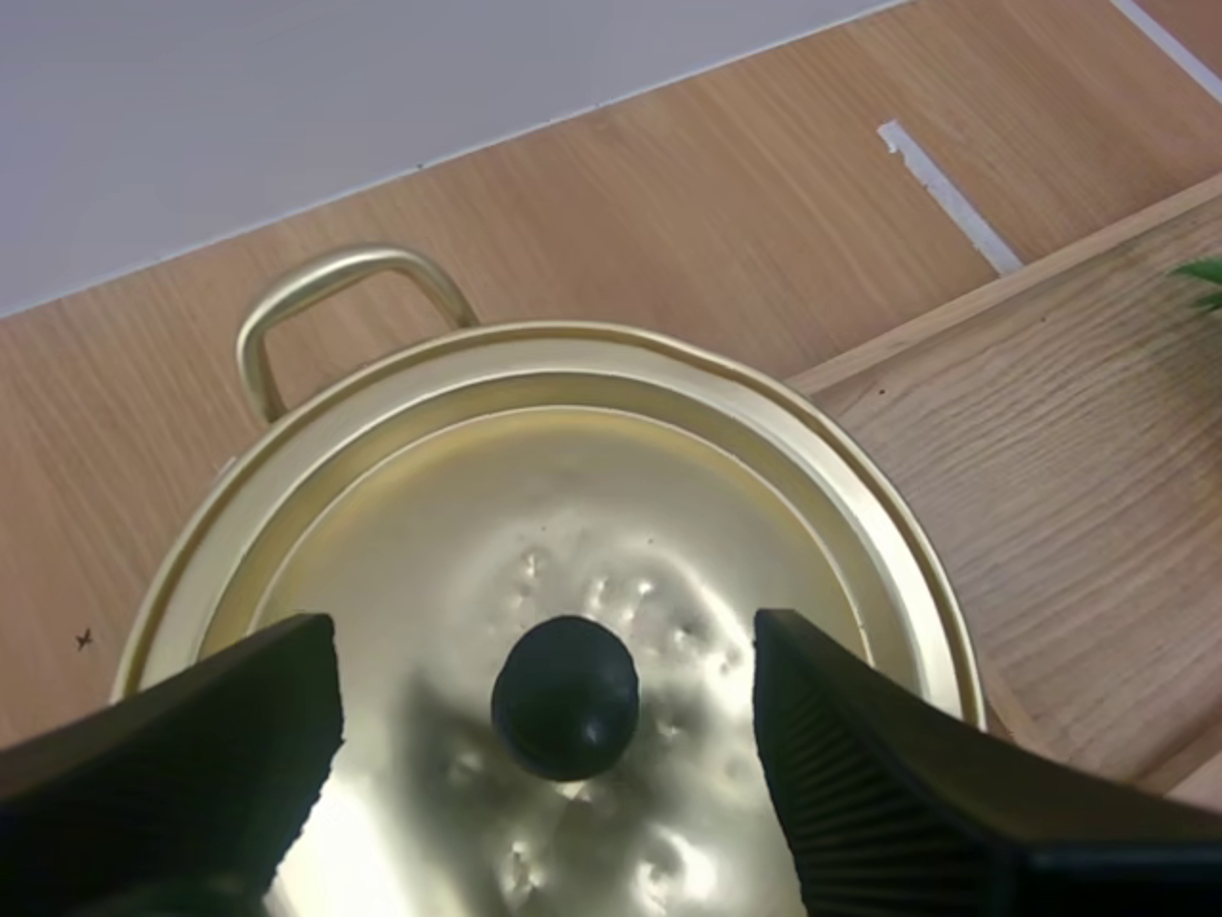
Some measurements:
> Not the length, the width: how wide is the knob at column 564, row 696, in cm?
2.5
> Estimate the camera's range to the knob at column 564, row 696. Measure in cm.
12.2
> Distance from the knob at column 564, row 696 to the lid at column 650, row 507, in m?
0.053
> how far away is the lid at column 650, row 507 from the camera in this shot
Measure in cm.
16.4
